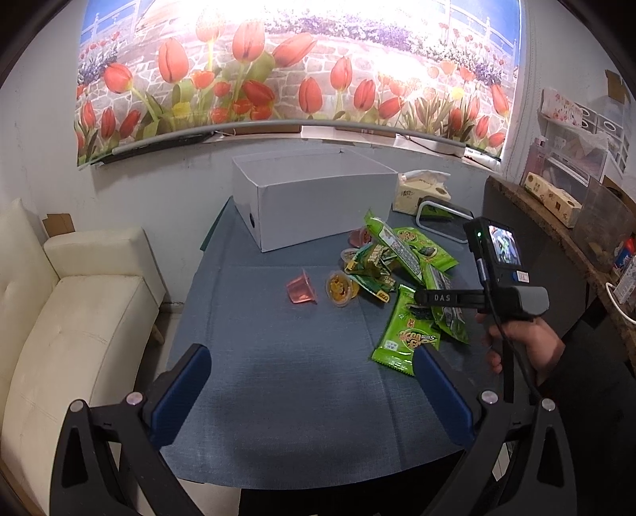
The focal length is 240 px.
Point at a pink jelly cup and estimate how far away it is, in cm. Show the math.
Location: (301, 287)
Edges: (287, 295), (310, 285)
Span in pixels = √((310 − 287)² + (295 − 285)²) = 25 px
True span ≈ 3.4 cm
Depth = focal length × true span / span in pixels = 240 × 3.4 / 25 = 32.6 cm
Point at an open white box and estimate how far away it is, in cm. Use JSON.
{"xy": [318, 199], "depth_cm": 39.0}
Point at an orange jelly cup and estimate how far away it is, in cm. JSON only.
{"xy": [341, 287], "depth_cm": 32.4}
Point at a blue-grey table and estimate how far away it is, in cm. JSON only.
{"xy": [302, 381], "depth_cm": 24.8}
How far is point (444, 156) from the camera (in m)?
0.64
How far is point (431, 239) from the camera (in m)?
0.48
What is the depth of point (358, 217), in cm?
46.4
